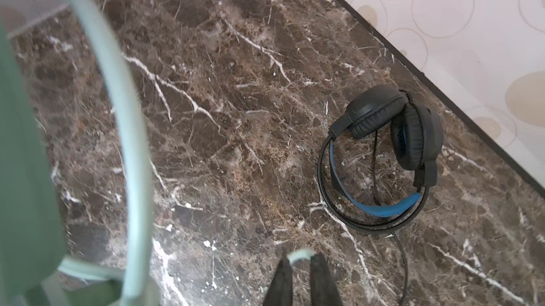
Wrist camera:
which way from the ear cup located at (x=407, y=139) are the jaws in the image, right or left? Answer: left
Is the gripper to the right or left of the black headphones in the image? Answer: left
